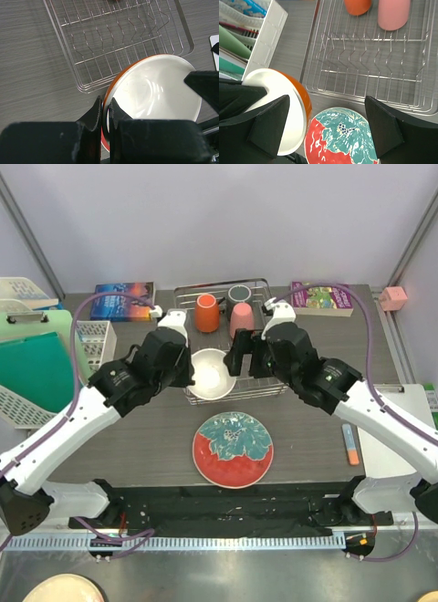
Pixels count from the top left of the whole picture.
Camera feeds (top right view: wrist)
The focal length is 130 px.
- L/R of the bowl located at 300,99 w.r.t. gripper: Left
